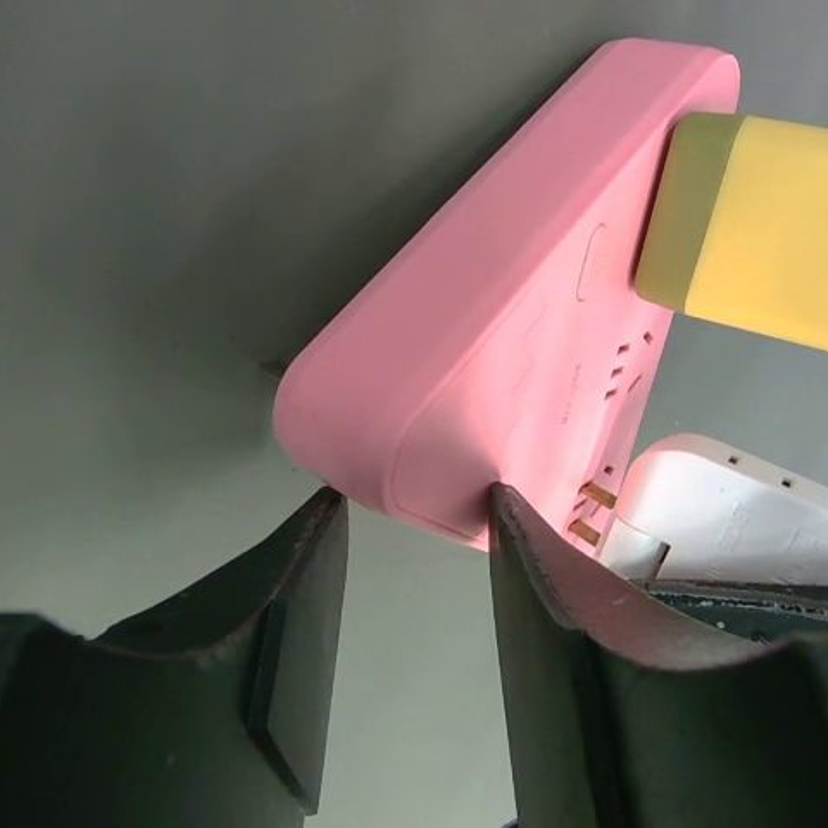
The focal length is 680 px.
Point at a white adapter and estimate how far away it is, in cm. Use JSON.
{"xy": [702, 509], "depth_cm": 16.1}
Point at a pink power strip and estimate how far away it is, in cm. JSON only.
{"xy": [495, 354], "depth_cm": 11.8}
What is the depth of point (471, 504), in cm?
13.7
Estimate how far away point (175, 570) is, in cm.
15.7
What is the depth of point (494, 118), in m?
0.16
